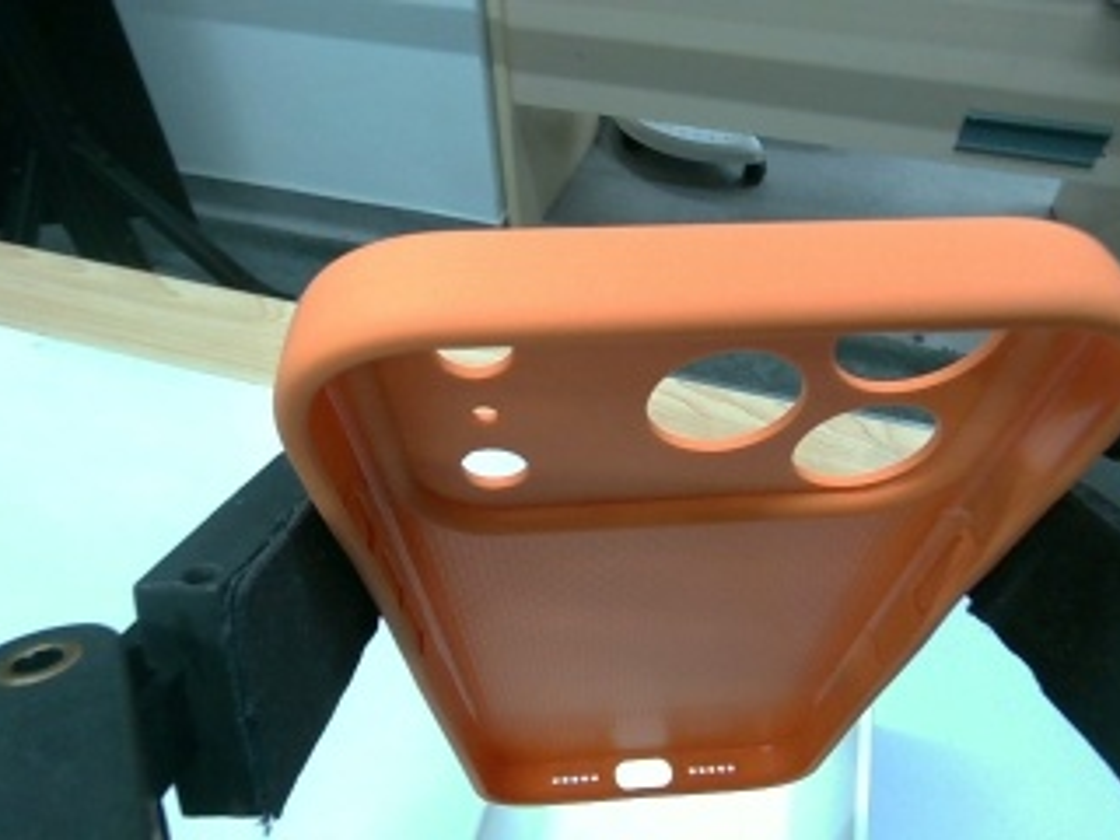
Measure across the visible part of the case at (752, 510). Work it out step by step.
Physical span ≈ 6.9 cm
Opposite edges: (326, 521), (1054, 503)
Span in the image = √((1054 − 326)² + (521 − 503)²) = 728 px
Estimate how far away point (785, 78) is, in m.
1.23
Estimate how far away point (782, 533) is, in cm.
8.6
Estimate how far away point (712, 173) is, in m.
1.84
